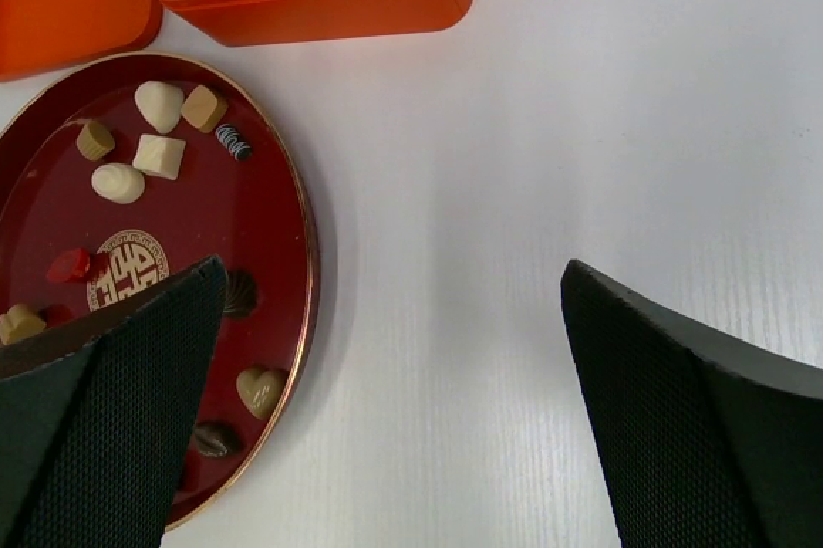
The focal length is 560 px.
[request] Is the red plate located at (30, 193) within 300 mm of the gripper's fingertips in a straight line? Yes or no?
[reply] No
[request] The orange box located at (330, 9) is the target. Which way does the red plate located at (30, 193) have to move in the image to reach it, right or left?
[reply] Right
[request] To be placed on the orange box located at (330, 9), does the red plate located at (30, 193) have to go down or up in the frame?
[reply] Up
